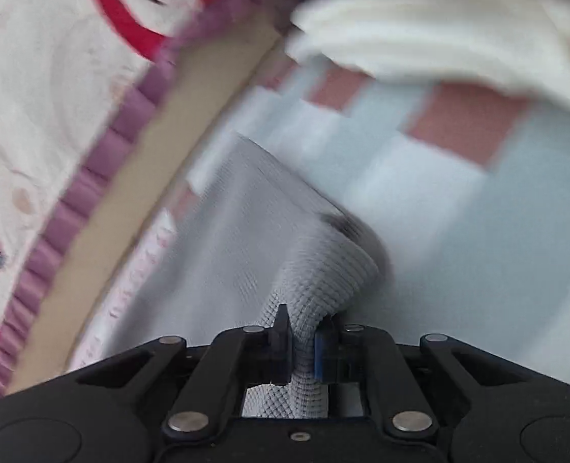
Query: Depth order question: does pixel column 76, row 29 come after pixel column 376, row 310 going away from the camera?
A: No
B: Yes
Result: B
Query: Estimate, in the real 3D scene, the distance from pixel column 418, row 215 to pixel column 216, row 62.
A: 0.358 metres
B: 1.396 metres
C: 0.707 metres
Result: A
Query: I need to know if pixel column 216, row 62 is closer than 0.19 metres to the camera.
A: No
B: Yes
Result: A
